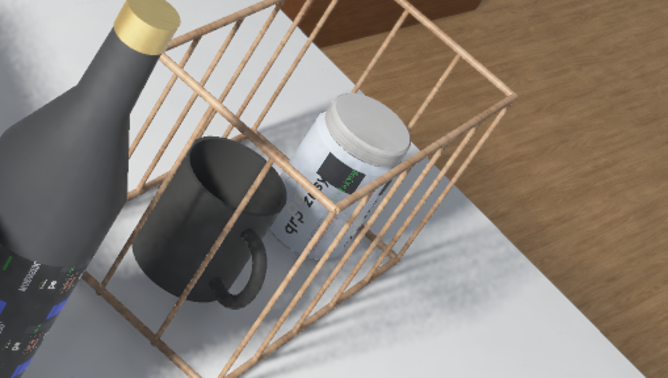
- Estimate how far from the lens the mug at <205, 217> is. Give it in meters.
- It's about 1.31 m away.
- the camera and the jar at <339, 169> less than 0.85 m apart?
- No.
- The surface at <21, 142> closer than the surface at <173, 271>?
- Yes.
